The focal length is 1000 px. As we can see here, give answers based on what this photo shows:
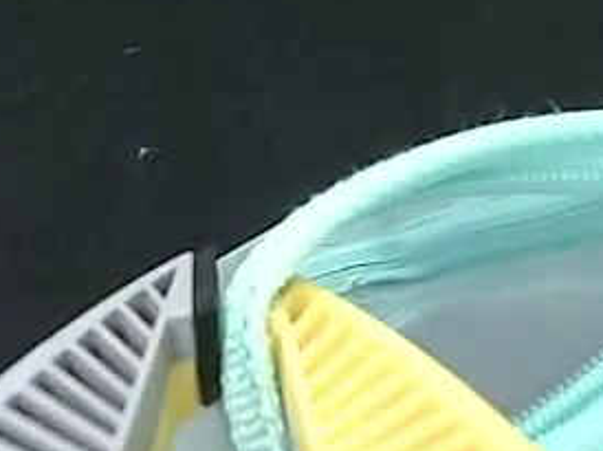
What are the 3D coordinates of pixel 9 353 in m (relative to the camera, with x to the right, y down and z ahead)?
(-0.078, 0.034, 0.272)

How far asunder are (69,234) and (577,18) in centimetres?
19.2

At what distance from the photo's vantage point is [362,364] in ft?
0.379

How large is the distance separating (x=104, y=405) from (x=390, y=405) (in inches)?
1.19

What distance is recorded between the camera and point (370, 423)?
4.23 inches

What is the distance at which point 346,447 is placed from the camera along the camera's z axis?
106mm

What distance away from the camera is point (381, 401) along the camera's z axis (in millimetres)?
110

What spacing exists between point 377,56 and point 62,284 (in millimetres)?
127

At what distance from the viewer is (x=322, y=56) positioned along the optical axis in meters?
0.326

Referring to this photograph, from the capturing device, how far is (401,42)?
33.4 cm

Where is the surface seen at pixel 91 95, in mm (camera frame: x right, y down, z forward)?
(-64, -40, 303)

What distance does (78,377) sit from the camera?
11.2cm

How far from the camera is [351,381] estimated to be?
114mm

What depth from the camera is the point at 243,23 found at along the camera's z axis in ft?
1.060

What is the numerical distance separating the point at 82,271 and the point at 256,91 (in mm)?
80

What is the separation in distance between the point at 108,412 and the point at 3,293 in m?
0.181

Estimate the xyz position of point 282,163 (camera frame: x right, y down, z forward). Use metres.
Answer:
(-0.006, -0.019, 0.310)
